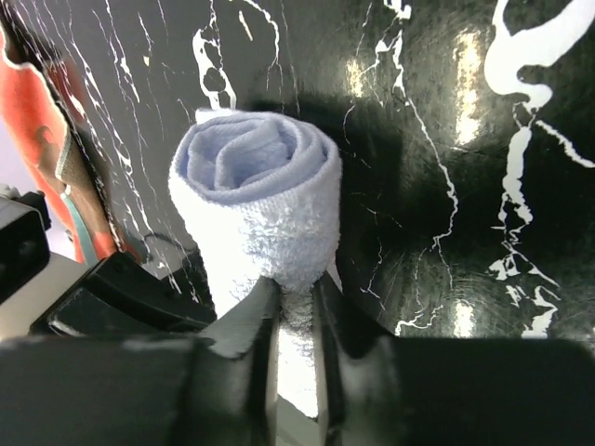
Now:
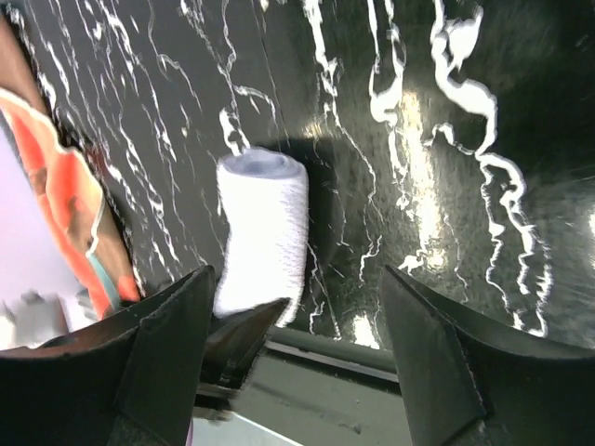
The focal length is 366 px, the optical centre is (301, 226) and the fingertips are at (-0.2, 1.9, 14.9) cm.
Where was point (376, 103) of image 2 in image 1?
[506, 48]
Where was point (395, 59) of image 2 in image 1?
out of view
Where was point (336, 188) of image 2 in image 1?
[374, 204]
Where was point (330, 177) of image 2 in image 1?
[366, 182]
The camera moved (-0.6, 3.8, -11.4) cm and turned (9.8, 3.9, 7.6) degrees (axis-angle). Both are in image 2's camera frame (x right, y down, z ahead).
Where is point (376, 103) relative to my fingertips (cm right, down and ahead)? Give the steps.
Same point in image 1: (506, 48)
Lens distortion: small
Corrected for the turn = (506, 48) rotated by (-9.8, -3.9, -7.6) degrees = (443, 103)
Shift in x = 443 − 376 = 67 px
Pixels from centre = 443 − 301 = 142 px
Depth = (focal length × move right − pixels from centre × move ahead) ÷ shift = (366 × (-0.6) − 142 × (-11.4)) ÷ 67 = (-219.6 − (-1618.8)) ÷ 67 = 1399.2 ÷ 67 = 20.9 cm
Right of the camera = (x − centre x) × depth ÷ focal length = (376 − 301) × 20.9 ÷ 366 = 4.3 cm
Down from the camera = (y − centre y) × depth ÷ focal length = (103 − 226) × 20.9 ÷ 366 = -7.0 cm
From the fingertips = (right, down, depth) − fingertips = (4.3, -7.0, 20.9) − (-0.2, 1.9, 14.9) = (4.5, -8.9, 6.0) cm
Would the fingertips close on that exact spot? no
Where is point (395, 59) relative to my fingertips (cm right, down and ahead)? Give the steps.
Same point in image 1: out of view, so can't triangulate
Estimated depth ≈ 19.2 cm
Right of the camera ≈ 5.0 cm
Down from the camera ≈ -8.9 cm
From the fingertips = (right, down, depth) − fingertips = (5.0, -8.9, 19.2) − (-0.2, 1.9, 14.9) = (5.2, -10.8, 4.3) cm
Would the fingertips close on that exact spot? no
